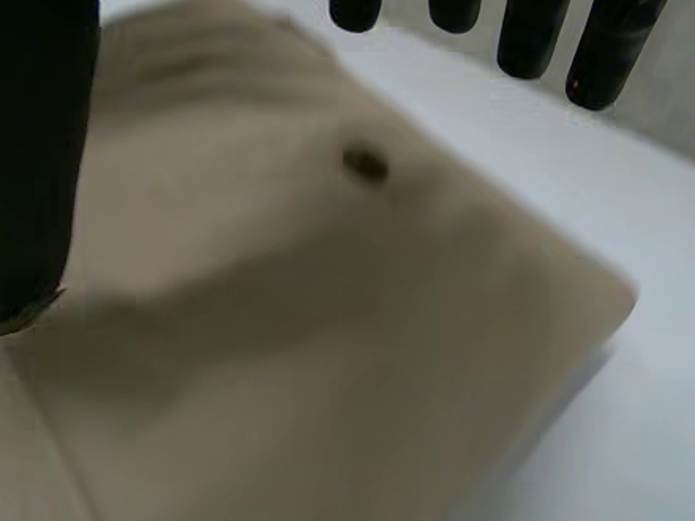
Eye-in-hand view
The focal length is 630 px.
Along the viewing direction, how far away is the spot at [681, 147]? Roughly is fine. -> 56 centimeters
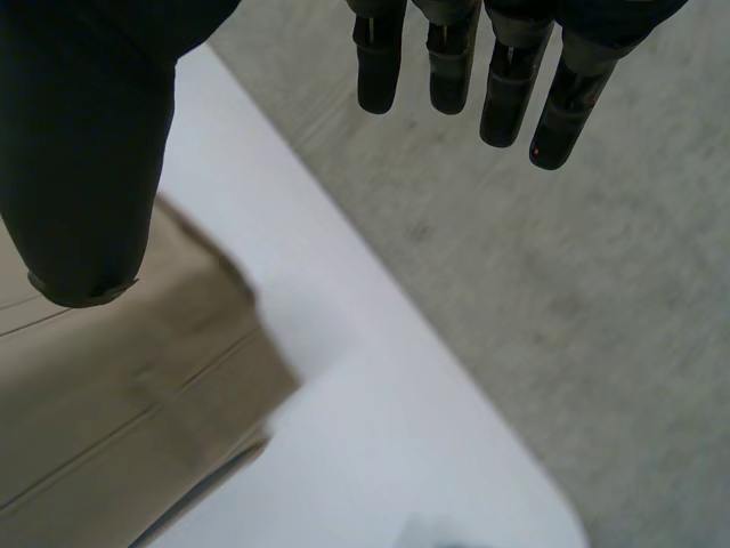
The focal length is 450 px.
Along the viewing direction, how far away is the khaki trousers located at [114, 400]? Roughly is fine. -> 25 centimeters
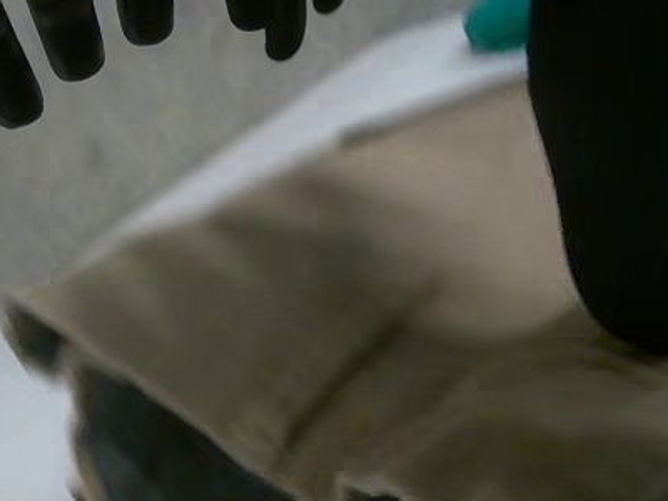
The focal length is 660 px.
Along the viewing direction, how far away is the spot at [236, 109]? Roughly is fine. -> 75 centimeters
